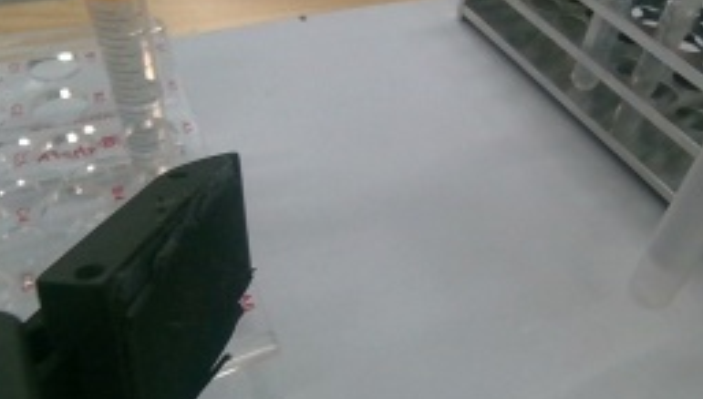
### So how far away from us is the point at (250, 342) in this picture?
0.150 metres.

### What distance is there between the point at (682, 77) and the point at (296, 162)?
0.190 metres.

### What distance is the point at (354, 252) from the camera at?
0.259 metres.

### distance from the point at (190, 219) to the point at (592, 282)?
0.216 metres.

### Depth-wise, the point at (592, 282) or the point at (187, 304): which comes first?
The point at (187, 304).

